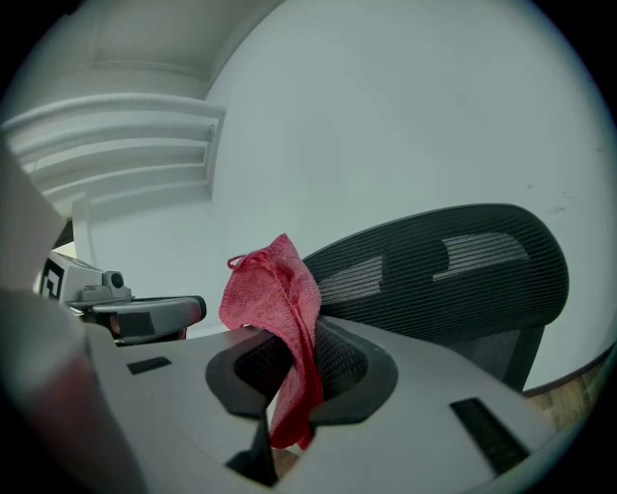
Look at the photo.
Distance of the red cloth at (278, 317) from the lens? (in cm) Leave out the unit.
9.3
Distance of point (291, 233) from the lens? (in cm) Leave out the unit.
60.9
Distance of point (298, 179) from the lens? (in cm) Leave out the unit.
52.0
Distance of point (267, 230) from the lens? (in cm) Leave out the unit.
69.2
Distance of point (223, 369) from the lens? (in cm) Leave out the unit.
4.0
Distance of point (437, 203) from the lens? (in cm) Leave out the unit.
29.5
